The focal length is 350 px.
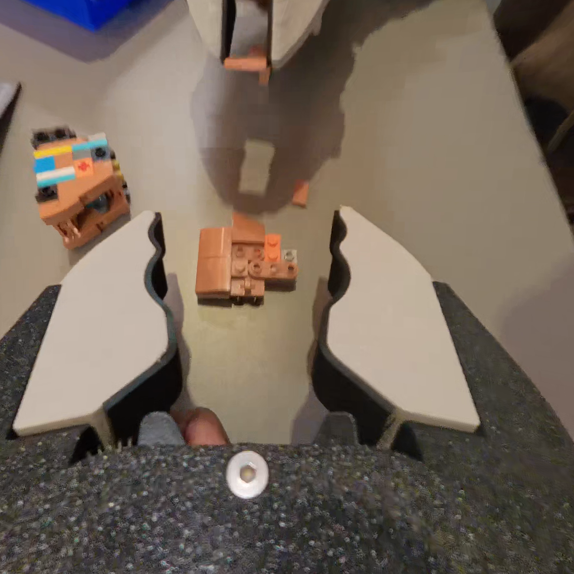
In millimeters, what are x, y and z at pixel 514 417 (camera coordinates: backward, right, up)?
(-69, 38, -21)

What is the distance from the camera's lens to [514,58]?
0.27 m

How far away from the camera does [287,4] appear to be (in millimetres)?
110

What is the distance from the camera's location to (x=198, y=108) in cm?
20.4

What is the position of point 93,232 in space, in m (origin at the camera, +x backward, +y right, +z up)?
(-0.161, -0.097, 0.027)

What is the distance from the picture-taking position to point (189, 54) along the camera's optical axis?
0.717ft

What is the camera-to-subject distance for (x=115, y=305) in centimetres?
8.1

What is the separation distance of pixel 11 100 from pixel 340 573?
0.27 meters

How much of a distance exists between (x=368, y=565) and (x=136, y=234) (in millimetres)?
93

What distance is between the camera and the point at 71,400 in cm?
6.3

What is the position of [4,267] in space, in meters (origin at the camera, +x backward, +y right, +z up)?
(-0.155, -0.137, 0.010)

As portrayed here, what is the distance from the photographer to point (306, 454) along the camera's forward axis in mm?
57

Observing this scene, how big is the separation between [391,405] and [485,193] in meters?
0.20

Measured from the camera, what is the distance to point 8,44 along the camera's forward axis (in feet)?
0.64

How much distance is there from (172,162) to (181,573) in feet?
0.61

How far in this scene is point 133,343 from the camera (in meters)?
0.07

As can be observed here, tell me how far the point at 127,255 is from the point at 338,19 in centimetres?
27.4
